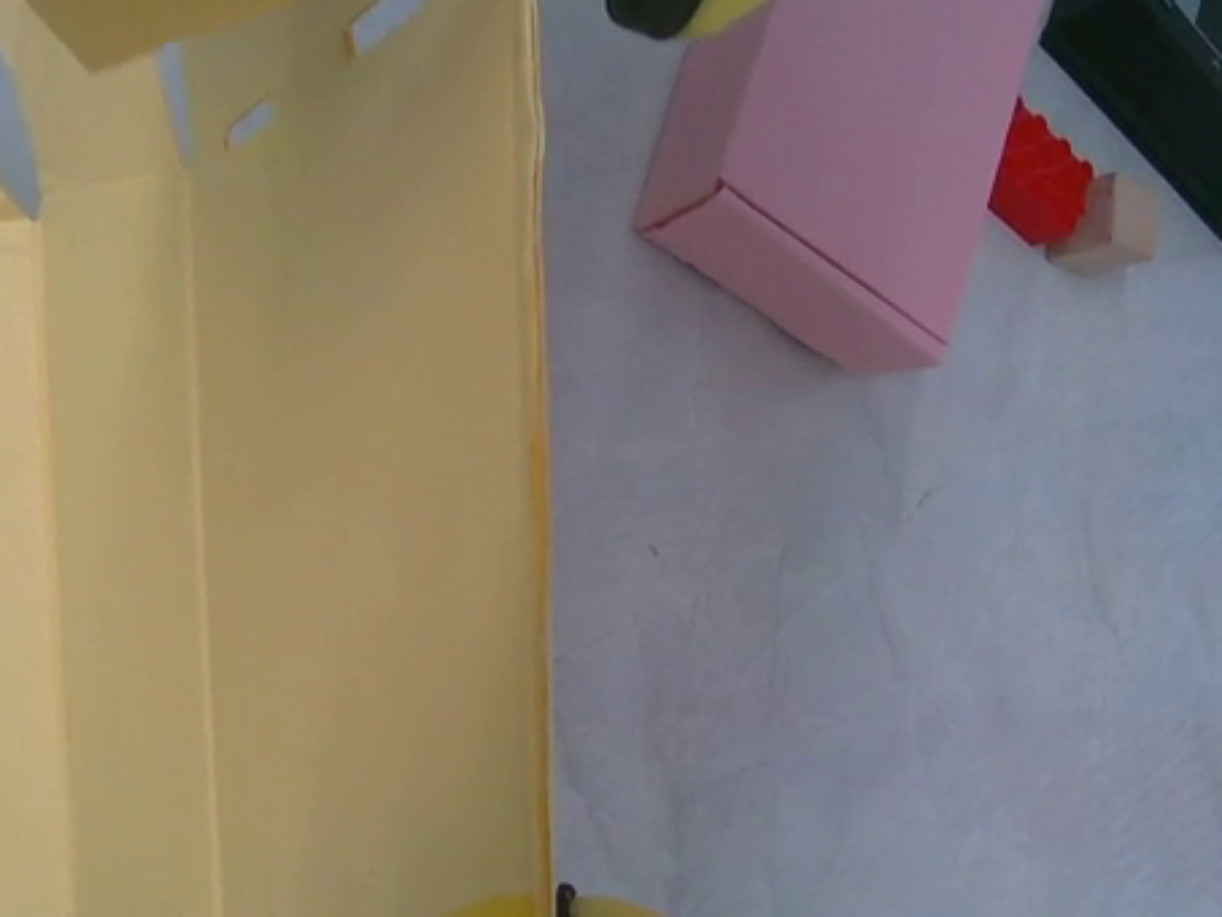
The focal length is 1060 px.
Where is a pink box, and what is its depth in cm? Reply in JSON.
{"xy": [832, 136], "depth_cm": 32.5}
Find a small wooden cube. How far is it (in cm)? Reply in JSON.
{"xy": [1112, 238], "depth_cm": 42.4}
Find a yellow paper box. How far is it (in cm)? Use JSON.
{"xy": [117, 554], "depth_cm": 20.4}
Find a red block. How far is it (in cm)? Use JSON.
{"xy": [1042, 184], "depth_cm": 41.7}
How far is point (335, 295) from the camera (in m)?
0.140
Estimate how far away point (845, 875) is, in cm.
38.5
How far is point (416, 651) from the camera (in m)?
0.125
